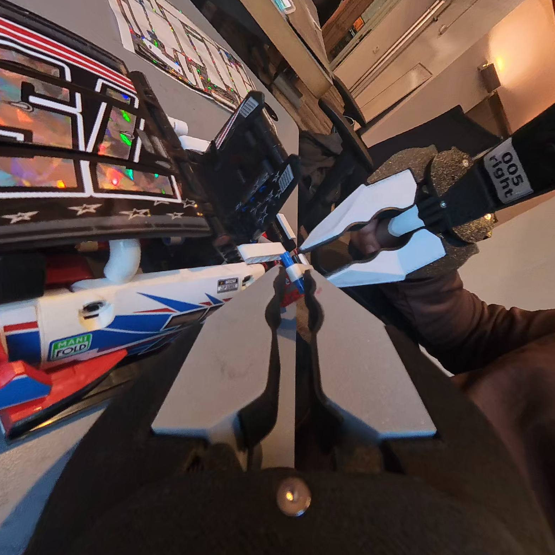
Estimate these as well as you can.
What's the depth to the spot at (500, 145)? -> ~193 millimetres
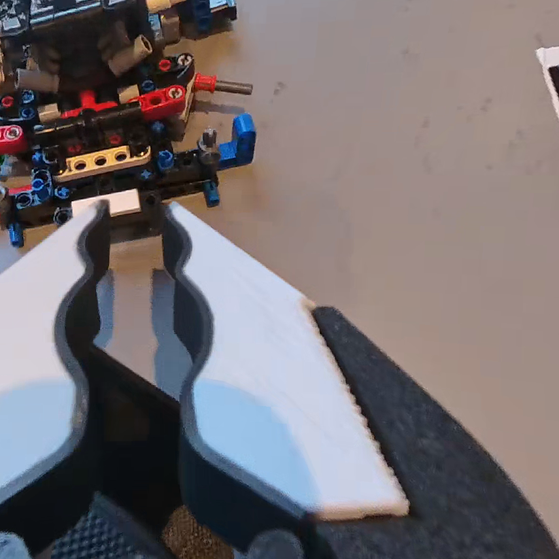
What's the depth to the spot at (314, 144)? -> ~226 millimetres
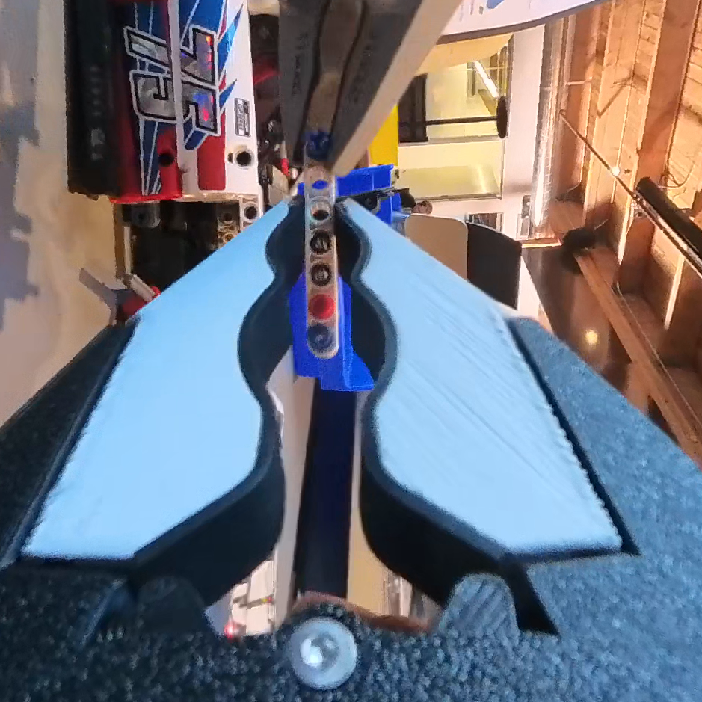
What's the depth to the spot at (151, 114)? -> ~180 millimetres
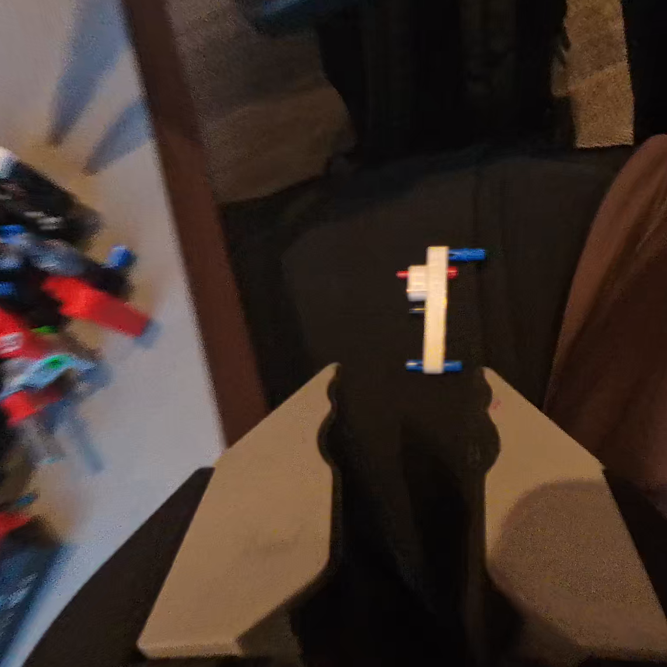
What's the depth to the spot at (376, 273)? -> ~231 millimetres
